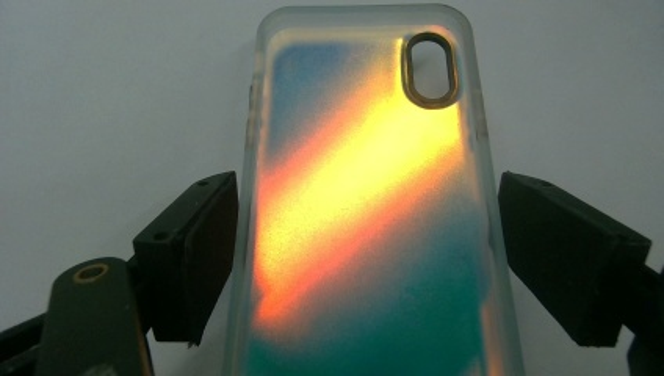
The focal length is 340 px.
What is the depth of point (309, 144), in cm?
9.2
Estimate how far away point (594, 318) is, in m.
0.07
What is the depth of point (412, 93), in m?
0.10
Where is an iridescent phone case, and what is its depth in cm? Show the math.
Position in the image: (368, 212)
Edges: (241, 189), (494, 189)
Size in the image = 494 − 241 = 253 px
True size ≈ 6.5 cm
Distance from the camera = focal length × true size / size in the image = 340 × 6.5 / 253 = 8.7 cm
